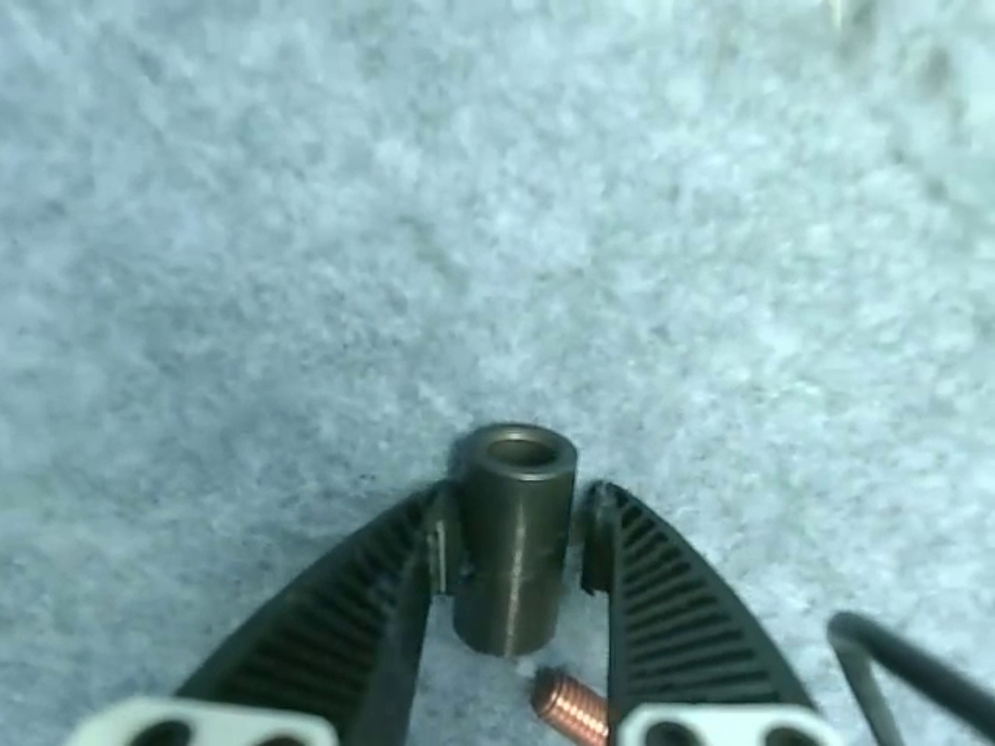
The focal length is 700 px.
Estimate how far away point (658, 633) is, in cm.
8.8
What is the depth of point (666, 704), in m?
0.078
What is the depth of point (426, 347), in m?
0.111
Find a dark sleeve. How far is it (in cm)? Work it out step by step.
Location: (509, 583)
Opposite edges: (493, 655), (517, 424)
Size in pixels = sqrt((517 - 493)**2 + (655 - 424)**2) = 232 px
Real size ~ 3.9 cm
Distance = focal length * real size / size in pixels = 700 * 3.9 / 232 = 11.8 cm
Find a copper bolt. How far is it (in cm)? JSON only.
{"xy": [568, 707], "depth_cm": 12.9}
